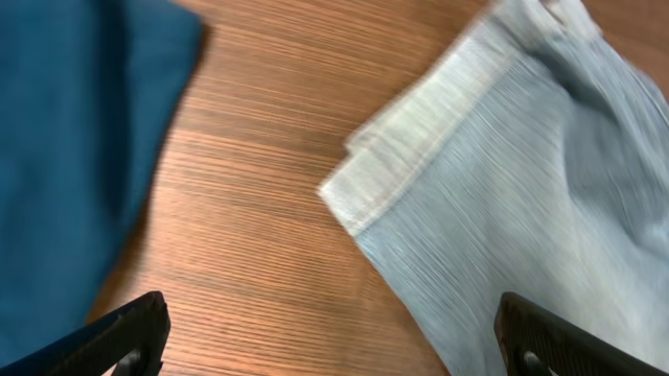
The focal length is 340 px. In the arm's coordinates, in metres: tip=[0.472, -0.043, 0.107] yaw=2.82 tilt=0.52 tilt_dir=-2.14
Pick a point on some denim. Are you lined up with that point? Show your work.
Denim: pixel (496, 191)
Spot straight below the gripper: (306, 251)
Gap right in the picture ≈ 0.129 m
Gap up in the picture ≈ 0.039 m
Picture right, in the arm's axes = (cos(yaw), sin(yaw)) = (cos(2.82), sin(2.82)) = (-0.949, 0.316)
Picture up, in the arm's axes = (-sin(yaw), cos(yaw)) = (-0.316, -0.949)
Move = gap right * picture right + gap up * picture up = 0.129 * (-0.949, 0.316) + 0.039 * (-0.316, -0.949) = (-0.135, 0.004) m
Target = tip + move = (0.472, -0.043) + (-0.135, 0.004) = (0.337, -0.039) m
Distance to move = sqrt((-0.135)^2 + 0.004^2) = 0.135 m
Lined up (within 0.02 m)? 0.135 >= 0.02, so no
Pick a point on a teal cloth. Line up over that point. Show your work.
Teal cloth: pixel (98, 55)
Spot straight below the gripper: (306, 251)
Gap right in the picture ≈ -0.114 m
Gap up in the picture ≈ 0.108 m
Picture right, in the arm's axes = (cos(yaw), sin(yaw)) = (cos(2.82), sin(2.82)) = (-0.949, 0.316)
Picture up, in the arm's axes = (-sin(yaw), cos(yaw)) = (-0.316, -0.949)
Move = gap right * picture right + gap up * picture up = -0.114 * (-0.949, 0.316) + 0.108 * (-0.316, -0.949) = (0.074, -0.139) m
Target = tip + move = (0.472, -0.043) + (0.074, -0.139) = (0.546, -0.182) m
Distance to move = sqrt(0.074^2 + (-0.139)^2) = 0.157 m
Lined up before moving (within 0.02 m)? 0.157 >= 0.02, so no
